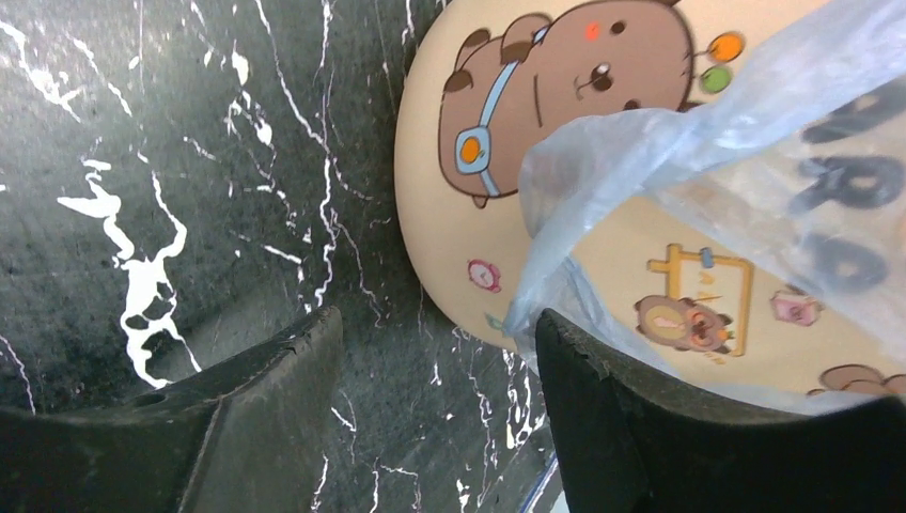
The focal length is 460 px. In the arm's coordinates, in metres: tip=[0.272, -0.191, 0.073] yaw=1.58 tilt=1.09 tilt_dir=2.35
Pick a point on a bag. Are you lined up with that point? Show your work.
Bag: pixel (768, 166)
Where the gripper would land if it went straight down: (309, 284)
Offset right in the picture ≈ 0.026 m
Offset up in the picture ≈ 0.048 m
Picture right, in the arm's axes = (cos(yaw), sin(yaw)) = (cos(1.58), sin(1.58)) = (-0.009, 1.000)
Picture up, in the arm's axes = (-sin(yaw), cos(yaw)) = (-1.000, -0.009)
Move = offset right × picture right + offset up × picture up = 0.026 × (-0.009, 1.000) + 0.048 × (-1.000, -0.009) = (-0.048, 0.026) m
Target = tip + move = (0.272, -0.191) + (-0.048, 0.026) = (0.224, -0.165) m
Distance to move = √((-0.048)² + 0.026²) = 0.055 m
Lined up (within 0.02 m)? 0.055 ≥ 0.02, so no
